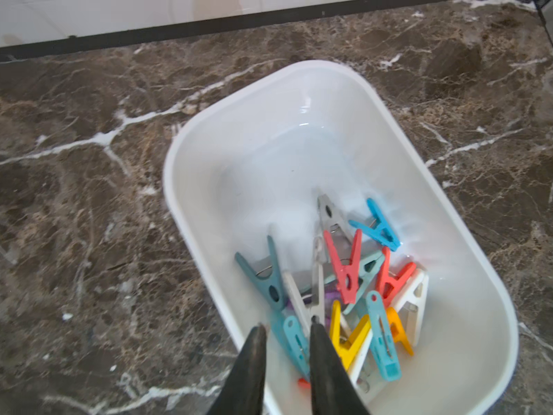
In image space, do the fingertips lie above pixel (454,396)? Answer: Yes.
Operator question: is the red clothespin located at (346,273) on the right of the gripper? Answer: Yes.
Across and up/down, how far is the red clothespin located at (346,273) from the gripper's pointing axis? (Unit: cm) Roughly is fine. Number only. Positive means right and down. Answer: (5, 4)
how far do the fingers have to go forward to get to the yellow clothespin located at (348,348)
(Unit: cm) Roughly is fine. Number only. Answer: 5
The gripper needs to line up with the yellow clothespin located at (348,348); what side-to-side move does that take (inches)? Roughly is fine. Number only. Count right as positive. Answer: 2
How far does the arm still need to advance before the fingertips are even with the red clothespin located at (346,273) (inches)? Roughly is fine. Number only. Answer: 3
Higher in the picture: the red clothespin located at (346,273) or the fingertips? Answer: The red clothespin located at (346,273).
